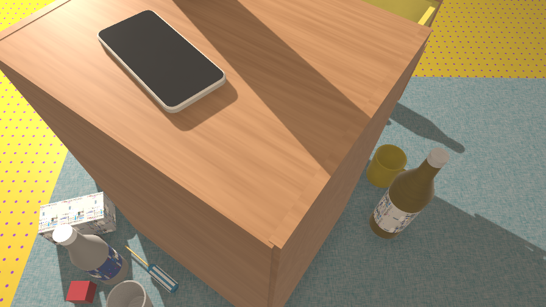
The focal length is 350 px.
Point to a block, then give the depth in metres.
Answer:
[81, 292], 0.688 metres

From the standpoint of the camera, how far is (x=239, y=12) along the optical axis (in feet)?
1.33

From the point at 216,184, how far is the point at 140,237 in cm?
58.9

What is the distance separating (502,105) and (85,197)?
1.15 m

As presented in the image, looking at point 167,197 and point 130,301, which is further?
point 130,301

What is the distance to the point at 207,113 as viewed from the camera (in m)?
0.32

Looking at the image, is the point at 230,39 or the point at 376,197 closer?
the point at 230,39

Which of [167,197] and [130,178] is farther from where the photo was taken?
[130,178]

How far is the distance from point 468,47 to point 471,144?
1.71 metres

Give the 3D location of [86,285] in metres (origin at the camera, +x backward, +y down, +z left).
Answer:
(-0.694, 0.265, 0.372)

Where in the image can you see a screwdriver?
(159,275)

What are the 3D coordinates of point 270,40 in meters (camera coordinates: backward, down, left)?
(-0.381, -0.124, 0.002)

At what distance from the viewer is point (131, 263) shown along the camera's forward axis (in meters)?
0.76

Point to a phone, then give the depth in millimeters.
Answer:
(161,60), 347 millimeters

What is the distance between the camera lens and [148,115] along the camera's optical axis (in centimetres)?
32.0

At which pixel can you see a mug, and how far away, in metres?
(388, 160), 0.890 metres

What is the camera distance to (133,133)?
308mm

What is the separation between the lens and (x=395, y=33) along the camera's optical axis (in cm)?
39.3

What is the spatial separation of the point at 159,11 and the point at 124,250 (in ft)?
1.86

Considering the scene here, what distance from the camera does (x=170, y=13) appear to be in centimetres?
40.1

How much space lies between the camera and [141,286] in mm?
652
